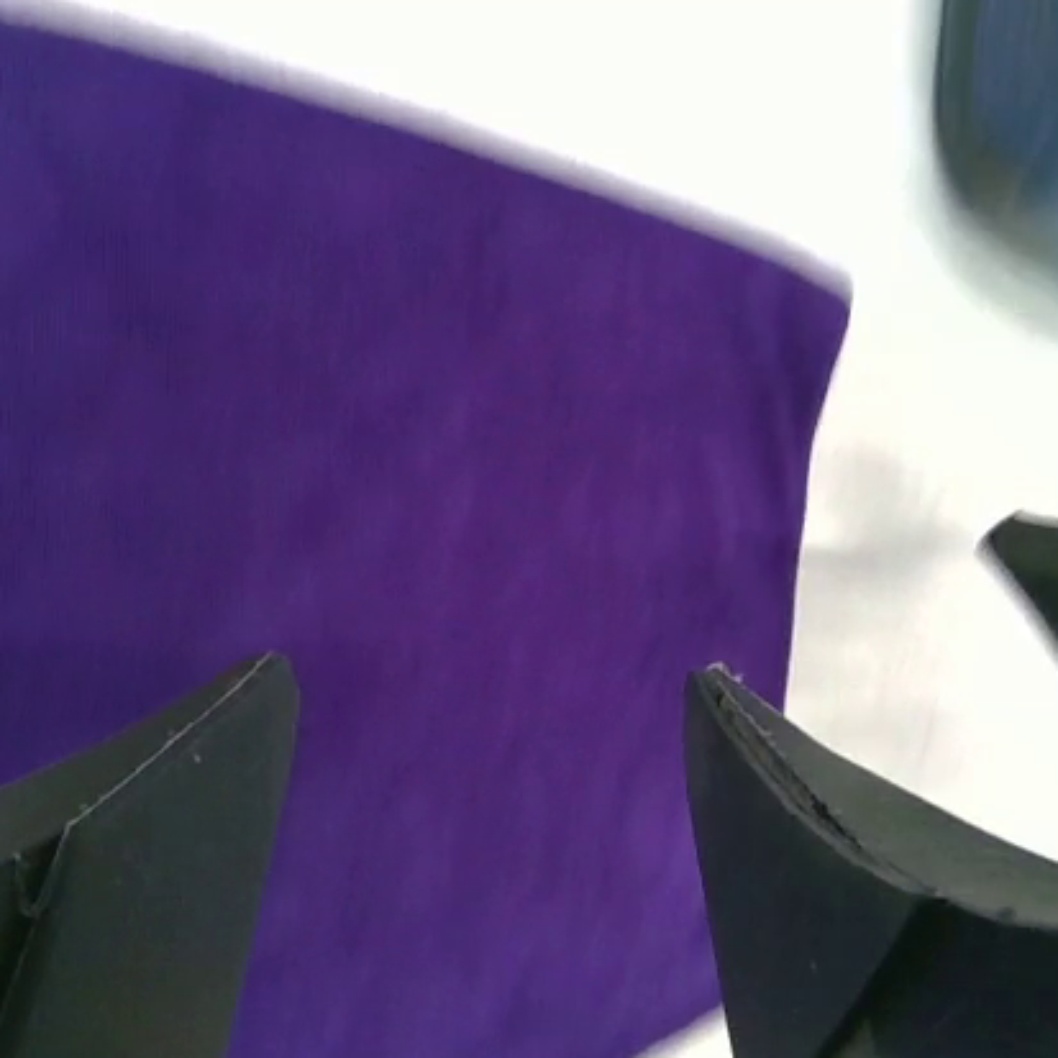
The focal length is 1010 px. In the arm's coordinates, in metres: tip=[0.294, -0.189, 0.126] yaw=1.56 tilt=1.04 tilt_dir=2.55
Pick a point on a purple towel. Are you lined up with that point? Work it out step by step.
Purple towel: pixel (280, 372)
Going straight down, the gripper lands at: (191, 618)
Offset right in the picture ≈ 0.021 m
Offset up in the picture ≈ 0.055 m
Picture right, in the arm's axes = (cos(yaw), sin(yaw)) = (cos(1.56), sin(1.56)) = (0.011, 1.000)
Picture up, in the arm's axes = (-sin(yaw), cos(yaw)) = (-1.000, 0.011)
Move = offset right * picture right + offset up * picture up = 0.021 * (0.011, 1.000) + 0.055 * (-1.000, 0.011) = (-0.055, 0.022) m
Target = tip + move = (0.294, -0.189) + (-0.055, 0.022) = (0.239, -0.167) m
Length of the move = sqrt((-0.055)^2 + 0.022^2) = 0.059 m
Lined up (within 0.02 m)? 0.059 >= 0.02, so no
